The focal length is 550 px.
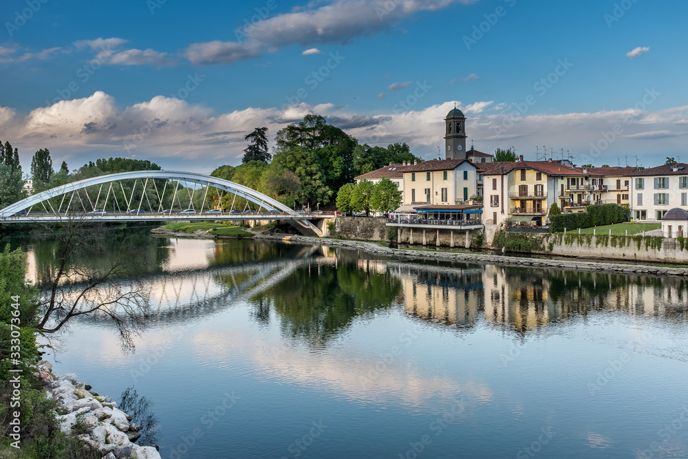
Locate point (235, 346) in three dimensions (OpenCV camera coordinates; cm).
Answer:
(-524, 566, 2666)

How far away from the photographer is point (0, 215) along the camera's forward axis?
49.8m

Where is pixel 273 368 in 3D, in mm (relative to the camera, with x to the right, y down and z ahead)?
(-2981, 5875, 23281)

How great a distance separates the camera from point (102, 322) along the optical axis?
103 feet

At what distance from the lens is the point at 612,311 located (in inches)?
1225

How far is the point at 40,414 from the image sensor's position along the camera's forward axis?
1423cm

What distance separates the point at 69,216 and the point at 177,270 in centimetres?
3038

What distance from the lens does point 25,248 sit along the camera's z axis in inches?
2381

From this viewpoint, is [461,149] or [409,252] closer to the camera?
[409,252]

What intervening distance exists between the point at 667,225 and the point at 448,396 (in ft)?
109

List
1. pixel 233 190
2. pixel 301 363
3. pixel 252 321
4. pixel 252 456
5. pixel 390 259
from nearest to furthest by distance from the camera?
pixel 252 456
pixel 301 363
pixel 252 321
pixel 390 259
pixel 233 190

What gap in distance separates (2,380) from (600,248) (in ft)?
147

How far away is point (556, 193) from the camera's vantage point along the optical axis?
56.7 meters

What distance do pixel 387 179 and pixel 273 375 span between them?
4753cm

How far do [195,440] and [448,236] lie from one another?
4548cm

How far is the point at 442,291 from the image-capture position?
38.6 m

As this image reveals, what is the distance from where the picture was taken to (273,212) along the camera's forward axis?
7244 cm

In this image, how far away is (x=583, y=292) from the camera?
36188 millimetres

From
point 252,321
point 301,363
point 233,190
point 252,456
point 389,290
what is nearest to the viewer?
point 252,456

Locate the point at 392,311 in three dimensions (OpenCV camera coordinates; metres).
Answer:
(2.93, 4.95, 33.28)

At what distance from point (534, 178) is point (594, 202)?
9.91 m

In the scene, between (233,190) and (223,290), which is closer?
(223,290)

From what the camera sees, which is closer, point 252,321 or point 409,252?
point 252,321
